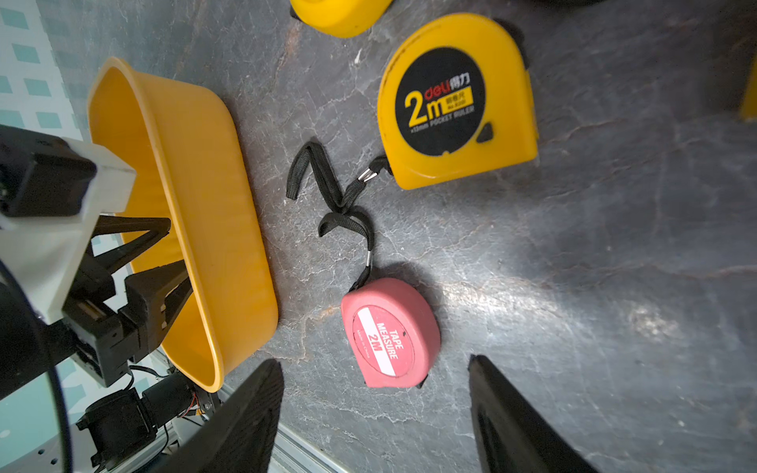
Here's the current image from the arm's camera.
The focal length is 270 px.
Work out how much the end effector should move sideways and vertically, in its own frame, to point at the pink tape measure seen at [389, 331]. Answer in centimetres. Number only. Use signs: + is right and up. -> (0.9, -2.9)
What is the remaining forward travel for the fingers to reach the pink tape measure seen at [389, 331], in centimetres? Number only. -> 4.9
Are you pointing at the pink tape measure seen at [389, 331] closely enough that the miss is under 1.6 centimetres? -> Nope.
